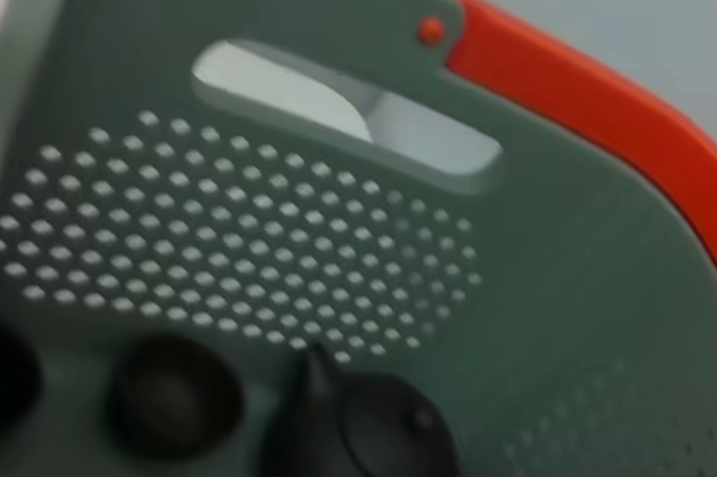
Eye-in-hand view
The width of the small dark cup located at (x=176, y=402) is 0.047 m.
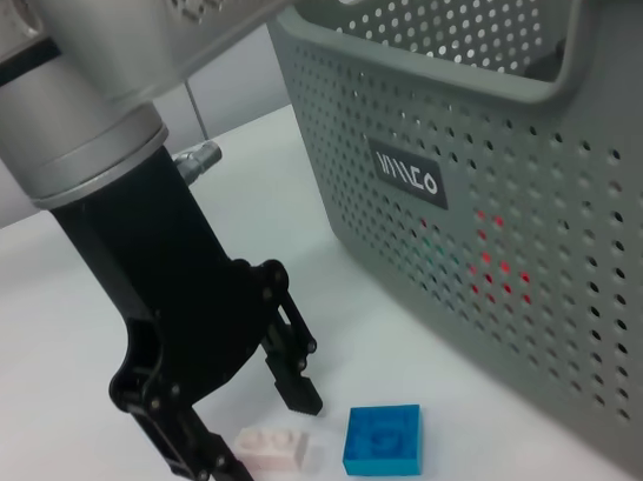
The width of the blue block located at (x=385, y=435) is 0.032 m.
